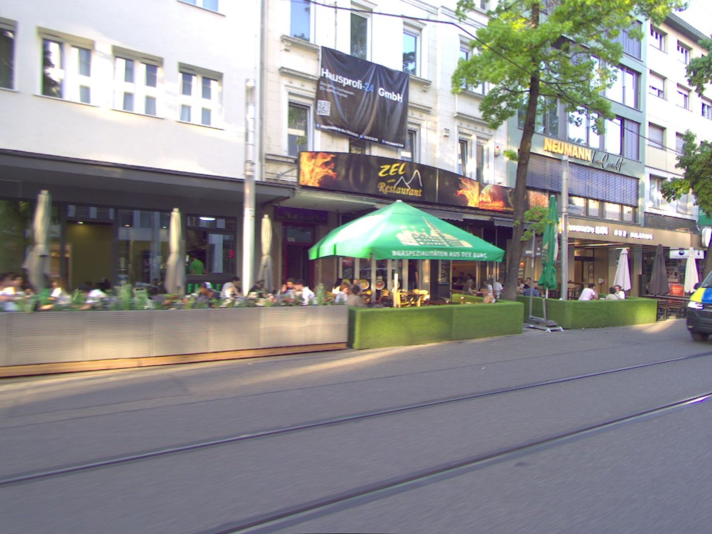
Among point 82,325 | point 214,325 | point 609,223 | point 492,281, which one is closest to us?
point 82,325

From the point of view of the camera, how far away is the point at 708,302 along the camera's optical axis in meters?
10.6

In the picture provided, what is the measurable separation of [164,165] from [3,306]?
6.33m

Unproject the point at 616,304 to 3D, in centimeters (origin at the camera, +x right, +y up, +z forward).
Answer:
(873, -121, 1484)

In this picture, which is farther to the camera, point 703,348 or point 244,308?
point 703,348

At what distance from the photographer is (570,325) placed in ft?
43.8

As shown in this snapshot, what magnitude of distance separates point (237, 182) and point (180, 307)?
4.44 metres

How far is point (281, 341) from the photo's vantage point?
8.43 metres

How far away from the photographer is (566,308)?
13.4 metres

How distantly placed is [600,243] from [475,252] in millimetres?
17334

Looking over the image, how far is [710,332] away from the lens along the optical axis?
39.3ft

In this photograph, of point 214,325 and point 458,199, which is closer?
point 214,325

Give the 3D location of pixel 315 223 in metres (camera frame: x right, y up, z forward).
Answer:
(-1.40, 1.45, 15.04)

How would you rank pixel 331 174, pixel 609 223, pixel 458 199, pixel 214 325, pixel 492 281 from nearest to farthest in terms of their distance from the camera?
1. pixel 214 325
2. pixel 331 174
3. pixel 458 199
4. pixel 492 281
5. pixel 609 223

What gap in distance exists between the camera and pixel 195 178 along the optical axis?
1050cm

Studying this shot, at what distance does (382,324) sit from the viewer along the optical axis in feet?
31.8

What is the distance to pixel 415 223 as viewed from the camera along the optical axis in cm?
1099

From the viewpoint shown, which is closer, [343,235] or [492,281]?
[343,235]

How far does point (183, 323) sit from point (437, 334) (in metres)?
5.91

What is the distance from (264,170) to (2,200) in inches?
287

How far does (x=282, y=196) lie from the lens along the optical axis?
12209 millimetres

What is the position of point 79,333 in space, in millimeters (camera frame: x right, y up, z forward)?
(-4309, -1002, 6735)

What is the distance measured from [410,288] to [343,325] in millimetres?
8751
